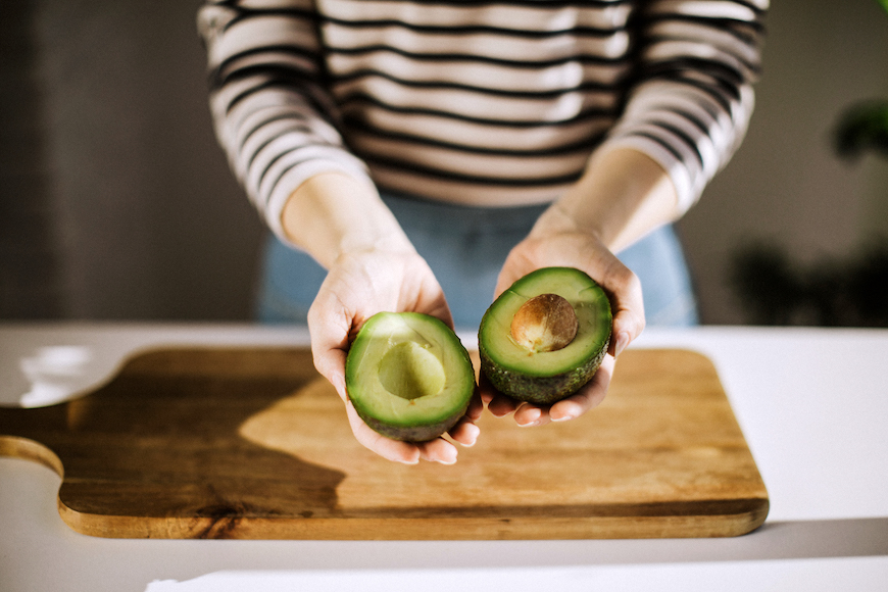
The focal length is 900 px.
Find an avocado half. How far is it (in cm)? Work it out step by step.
Pixel: (545, 364)
Endpoints: (497, 389), (597, 284)
Size in pixels = √((597 − 497)² + (389 − 284)²) = 145 px
Real size ≈ 8.6 cm
Distance from the camera = focal length × real size / size in pixels = 900 × 8.6 / 145 = 53.4 cm
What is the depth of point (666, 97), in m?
0.694
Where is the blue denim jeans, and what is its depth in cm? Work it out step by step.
Pixel: (477, 262)
Endpoints: (265, 262), (685, 265)
Size in pixels = √((685 − 265)² + (265 − 262)²) = 420 px
Real size ≈ 35.6 cm
Distance from the camera = focal length × real size / size in pixels = 900 × 35.6 / 420 = 76.3 cm
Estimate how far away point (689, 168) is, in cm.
67.1
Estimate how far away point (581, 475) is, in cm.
58.4
